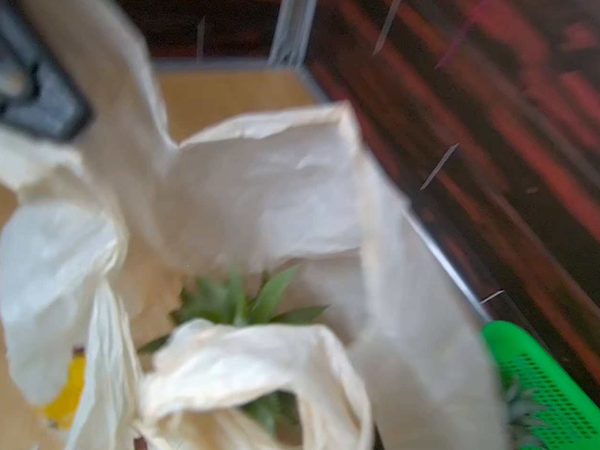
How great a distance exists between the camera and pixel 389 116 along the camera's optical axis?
0.615 meters

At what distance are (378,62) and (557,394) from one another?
22.90 inches

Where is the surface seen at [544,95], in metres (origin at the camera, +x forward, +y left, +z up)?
(0.381, -0.317, 0.157)

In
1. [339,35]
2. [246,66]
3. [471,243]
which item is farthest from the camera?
[246,66]

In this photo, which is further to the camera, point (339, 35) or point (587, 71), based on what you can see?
point (339, 35)

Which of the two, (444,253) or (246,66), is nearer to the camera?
(444,253)

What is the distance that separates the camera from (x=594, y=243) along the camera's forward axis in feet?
1.215

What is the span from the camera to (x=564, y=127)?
14.54 inches

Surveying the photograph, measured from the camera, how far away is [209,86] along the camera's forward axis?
0.649 meters

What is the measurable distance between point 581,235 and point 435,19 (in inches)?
14.46

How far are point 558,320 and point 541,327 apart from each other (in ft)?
0.107

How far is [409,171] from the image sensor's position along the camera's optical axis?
1.995 ft

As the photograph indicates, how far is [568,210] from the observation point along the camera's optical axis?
38.6 cm

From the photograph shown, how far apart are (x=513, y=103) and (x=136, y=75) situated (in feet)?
1.551

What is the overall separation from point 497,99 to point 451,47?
4.24 inches

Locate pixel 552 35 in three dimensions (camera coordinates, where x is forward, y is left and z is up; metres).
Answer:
(0.360, -0.308, 0.216)

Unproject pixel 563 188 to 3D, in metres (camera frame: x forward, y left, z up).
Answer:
(0.386, -0.355, 0.046)

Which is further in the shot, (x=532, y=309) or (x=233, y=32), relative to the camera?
(x=233, y=32)

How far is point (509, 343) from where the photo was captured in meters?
0.386

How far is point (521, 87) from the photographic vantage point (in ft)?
1.320

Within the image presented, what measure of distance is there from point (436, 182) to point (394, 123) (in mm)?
138

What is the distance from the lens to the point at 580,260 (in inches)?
15.29

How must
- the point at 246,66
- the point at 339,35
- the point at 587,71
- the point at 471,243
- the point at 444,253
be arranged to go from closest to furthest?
the point at 587,71 < the point at 471,243 < the point at 444,253 < the point at 339,35 < the point at 246,66
